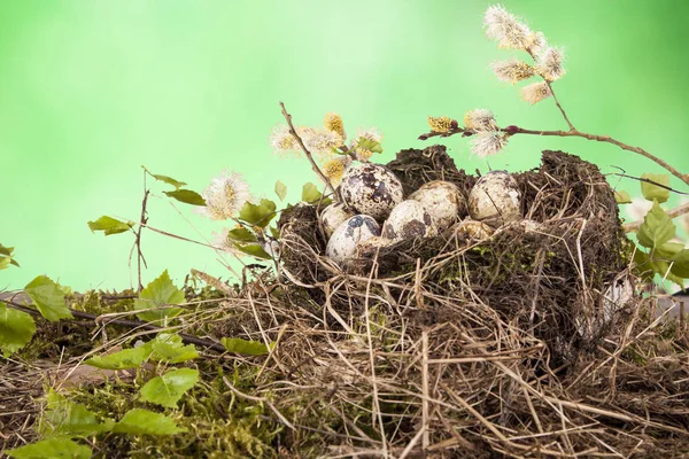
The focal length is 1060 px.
Q: I'm about to grab the speckled egg at column 371, row 189. How wide is it? Answer in metres. Digits only.
A: 0.026
Q: Can I get the width of the fuzzy catkin bud at column 512, row 70? Answer in metres. Digits only.
A: 0.014
Q: Checking: how far is the green leaf at column 70, row 418 from my camera right now? Answer in metres. Digits only.
A: 0.424
